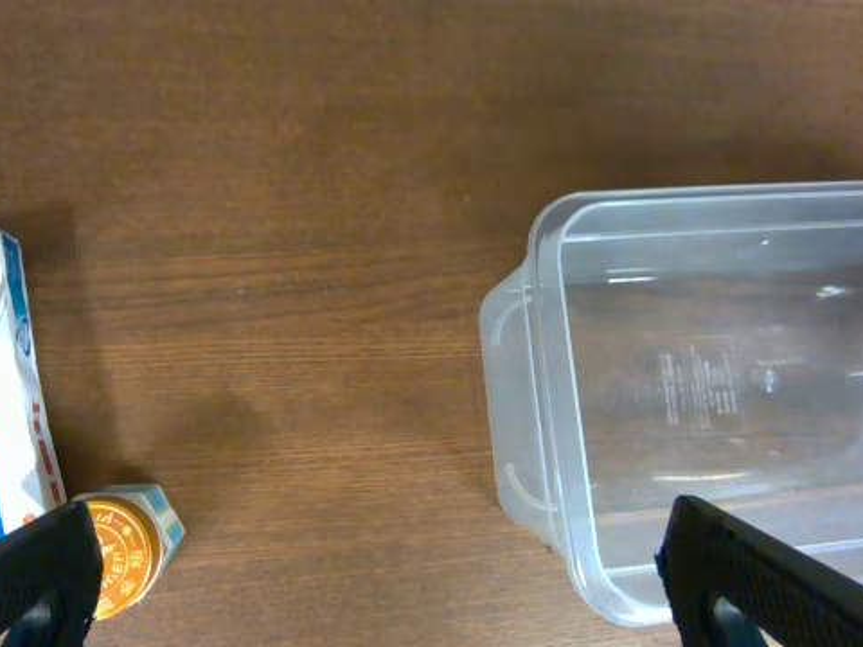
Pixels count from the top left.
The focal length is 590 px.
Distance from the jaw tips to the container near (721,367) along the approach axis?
7.3in ahead.
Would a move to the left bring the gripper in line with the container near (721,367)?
No
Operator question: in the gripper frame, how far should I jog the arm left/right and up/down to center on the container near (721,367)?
You'd move 6.7in to the right and 3.0in down.
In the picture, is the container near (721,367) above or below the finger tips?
The container near (721,367) appears above the finger tips in the picture.
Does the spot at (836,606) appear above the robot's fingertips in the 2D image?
No.
